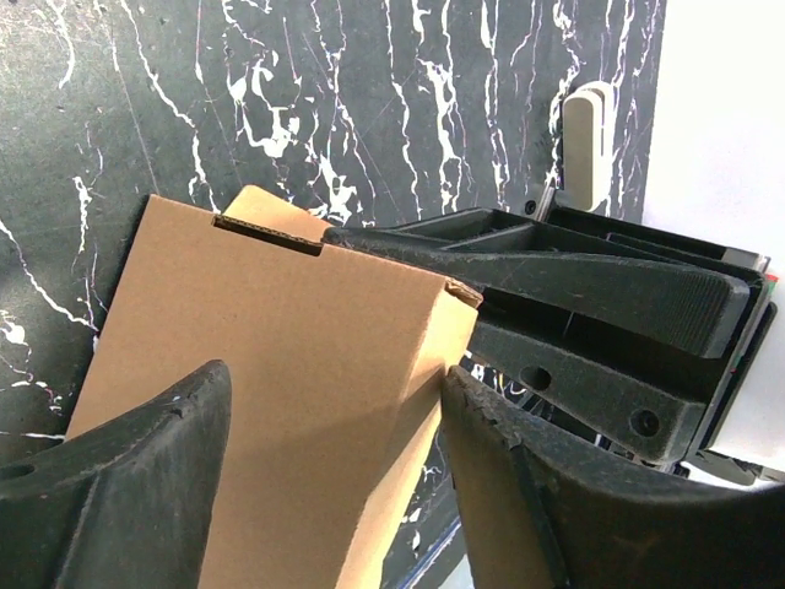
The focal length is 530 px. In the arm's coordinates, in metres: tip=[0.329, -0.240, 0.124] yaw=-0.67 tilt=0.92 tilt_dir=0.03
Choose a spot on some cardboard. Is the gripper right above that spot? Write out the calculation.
Cardboard: pixel (337, 328)
Going straight down, the gripper lands at: (332, 362)
Error right in the image ≈ -0.001 m
Error up in the image ≈ 0.011 m
Image right, in the arm's axes = (cos(yaw), sin(yaw)) = (cos(-0.67), sin(-0.67)) = (0.784, -0.621)
Image up, in the arm's axes = (-sin(yaw), cos(yaw)) = (0.621, 0.784)
Move = error right × image right + error up × image up = -0.001 × (0.784, -0.621) + 0.011 × (0.621, 0.784) = (0.006, 0.009) m
Goal = tip + move = (0.329, -0.240) + (0.006, 0.009) = (0.335, -0.231) m
Length of the move = √(0.006² + 0.009²) = 0.011 m
Lined up (within 0.02 m)? 0.011 < 0.02, so yes
